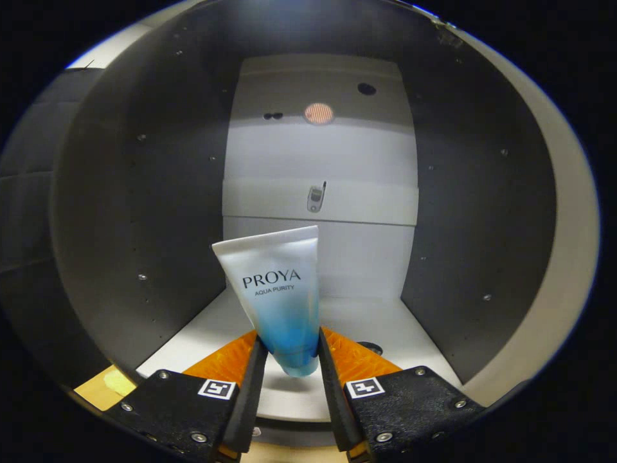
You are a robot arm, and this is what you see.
Straight-line distance, point <342, 109> to the open cabinet located at <148, 212>: 14.5 in.
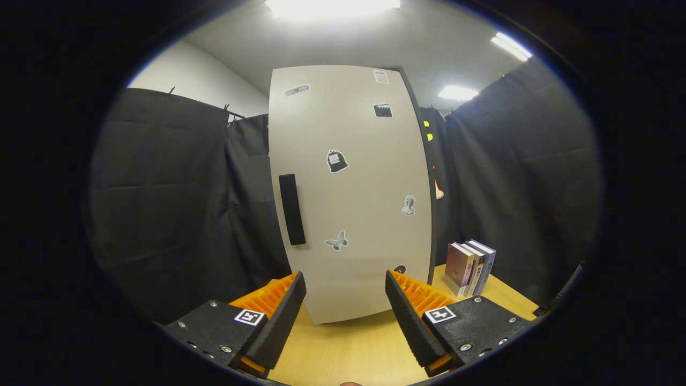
Straight-line distance, point <469, 106> to point <454, 184>: 26.9 in.
